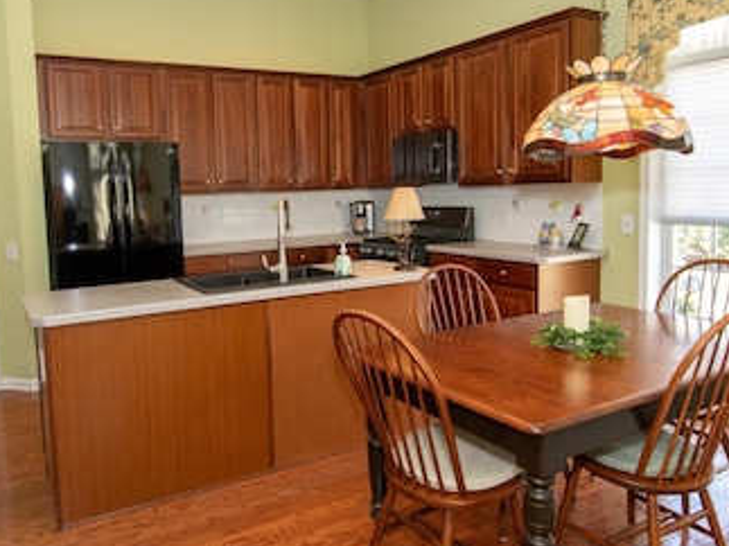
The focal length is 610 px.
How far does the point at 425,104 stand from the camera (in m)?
4.93

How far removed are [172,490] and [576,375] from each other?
181 cm

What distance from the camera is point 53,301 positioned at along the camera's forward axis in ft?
8.74

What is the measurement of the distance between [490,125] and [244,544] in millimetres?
3204

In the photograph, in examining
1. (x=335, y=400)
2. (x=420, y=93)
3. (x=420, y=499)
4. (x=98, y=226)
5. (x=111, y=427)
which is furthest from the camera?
(x=420, y=93)

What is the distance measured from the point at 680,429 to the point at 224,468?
6.15 ft

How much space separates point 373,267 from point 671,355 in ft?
5.48

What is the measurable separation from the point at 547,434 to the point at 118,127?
385 cm

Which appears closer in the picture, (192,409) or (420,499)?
(420,499)

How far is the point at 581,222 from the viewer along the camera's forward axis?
14.0 ft

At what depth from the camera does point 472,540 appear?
8.21ft

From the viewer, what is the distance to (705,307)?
374 centimetres

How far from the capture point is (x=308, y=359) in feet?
10.1

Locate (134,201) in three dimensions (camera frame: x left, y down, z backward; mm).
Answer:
(1625, -501, -4086)

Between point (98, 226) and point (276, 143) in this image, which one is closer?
point (98, 226)

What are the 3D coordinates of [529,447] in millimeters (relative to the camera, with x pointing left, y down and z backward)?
(-431, 472, -1770)

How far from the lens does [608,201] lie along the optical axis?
415 centimetres

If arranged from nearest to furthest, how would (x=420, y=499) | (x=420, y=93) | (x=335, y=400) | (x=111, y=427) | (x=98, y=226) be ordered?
(x=420, y=499) → (x=111, y=427) → (x=335, y=400) → (x=98, y=226) → (x=420, y=93)

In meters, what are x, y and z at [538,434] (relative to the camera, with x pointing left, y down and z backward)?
(-0.44, 0.42, -1.70)

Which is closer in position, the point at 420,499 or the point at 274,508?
the point at 420,499

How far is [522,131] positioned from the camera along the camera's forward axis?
4.23m

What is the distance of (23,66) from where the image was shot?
3.72 m

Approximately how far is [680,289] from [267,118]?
326 cm
